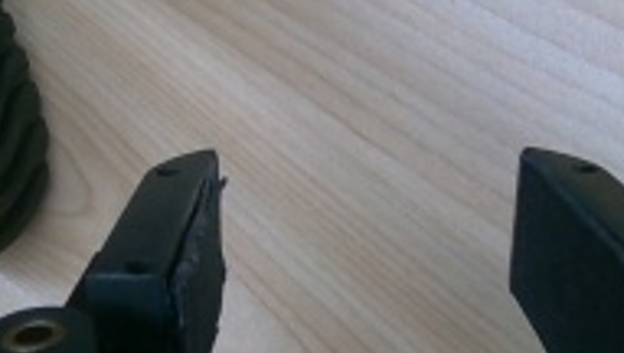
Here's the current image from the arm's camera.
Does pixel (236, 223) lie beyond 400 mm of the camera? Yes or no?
no
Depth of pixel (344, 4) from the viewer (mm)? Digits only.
183
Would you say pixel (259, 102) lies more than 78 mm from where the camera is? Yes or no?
yes
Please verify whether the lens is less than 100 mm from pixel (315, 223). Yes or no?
no
